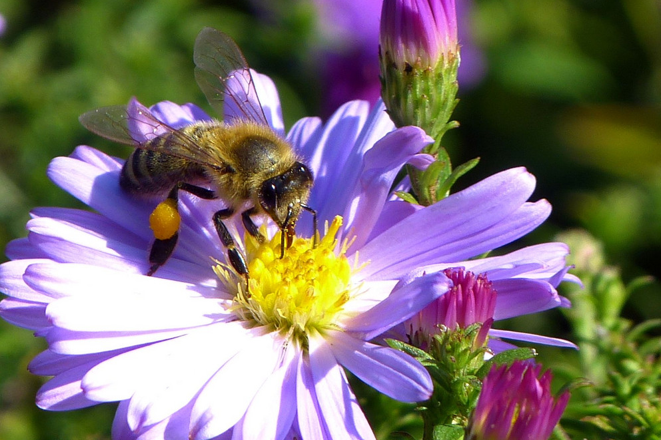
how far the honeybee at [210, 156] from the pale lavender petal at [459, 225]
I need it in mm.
22 mm
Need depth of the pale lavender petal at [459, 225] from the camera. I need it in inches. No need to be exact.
3 in
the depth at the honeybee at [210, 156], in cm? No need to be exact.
10 cm
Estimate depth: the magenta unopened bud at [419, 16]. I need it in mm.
89 mm
